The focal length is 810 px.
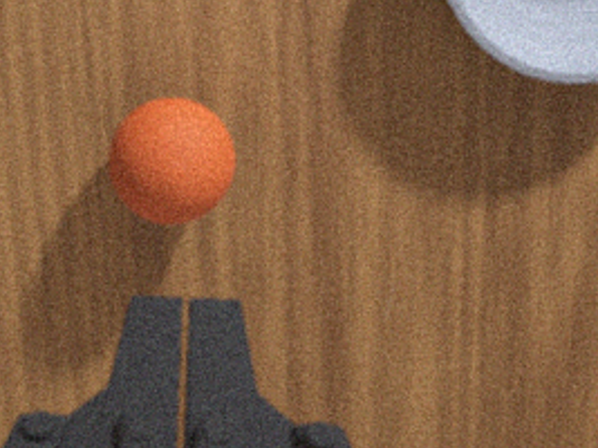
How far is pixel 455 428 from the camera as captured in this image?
0.356m

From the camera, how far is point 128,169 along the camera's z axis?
253 mm

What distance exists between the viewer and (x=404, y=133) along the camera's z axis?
12.02 inches

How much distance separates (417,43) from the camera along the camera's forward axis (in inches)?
11.57

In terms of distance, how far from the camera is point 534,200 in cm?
32.4
